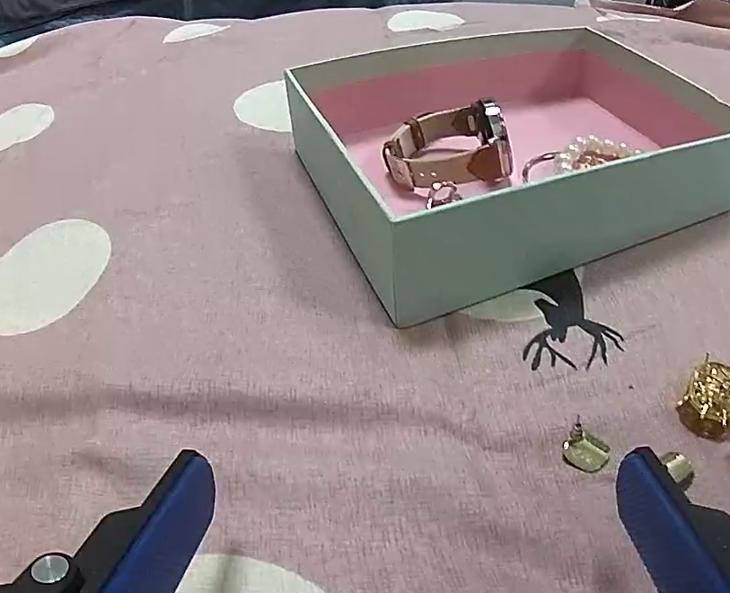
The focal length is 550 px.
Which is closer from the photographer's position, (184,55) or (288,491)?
(288,491)

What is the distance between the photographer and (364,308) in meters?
0.202

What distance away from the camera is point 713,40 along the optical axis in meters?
0.417

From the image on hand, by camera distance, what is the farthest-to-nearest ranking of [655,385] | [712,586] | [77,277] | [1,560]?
[77,277]
[655,385]
[1,560]
[712,586]

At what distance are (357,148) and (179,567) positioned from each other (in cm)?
24.1

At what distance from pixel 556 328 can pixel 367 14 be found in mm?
397

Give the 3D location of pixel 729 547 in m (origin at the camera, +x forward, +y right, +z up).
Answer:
(0.069, 0.058, -0.041)

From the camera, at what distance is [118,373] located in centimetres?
17.2

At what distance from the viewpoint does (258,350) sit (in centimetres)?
18.2

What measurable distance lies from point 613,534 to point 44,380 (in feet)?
0.615

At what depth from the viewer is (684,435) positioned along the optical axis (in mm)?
152

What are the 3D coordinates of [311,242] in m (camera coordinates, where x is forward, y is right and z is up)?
(0.229, -0.023, 0.023)

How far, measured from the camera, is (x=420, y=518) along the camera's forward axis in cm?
13.8

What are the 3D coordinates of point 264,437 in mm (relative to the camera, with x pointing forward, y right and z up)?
(157, -30, -41)

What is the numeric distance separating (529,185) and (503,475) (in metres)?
0.094

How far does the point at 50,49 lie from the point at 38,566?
49.8 cm

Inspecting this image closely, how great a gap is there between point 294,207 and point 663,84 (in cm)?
21.3

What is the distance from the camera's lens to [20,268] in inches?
8.36

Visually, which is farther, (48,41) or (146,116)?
(48,41)

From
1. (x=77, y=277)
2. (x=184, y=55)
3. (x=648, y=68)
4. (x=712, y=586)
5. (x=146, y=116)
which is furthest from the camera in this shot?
(x=184, y=55)

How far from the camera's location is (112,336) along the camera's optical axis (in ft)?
0.606

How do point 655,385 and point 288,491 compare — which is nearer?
point 288,491

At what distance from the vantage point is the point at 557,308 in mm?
201
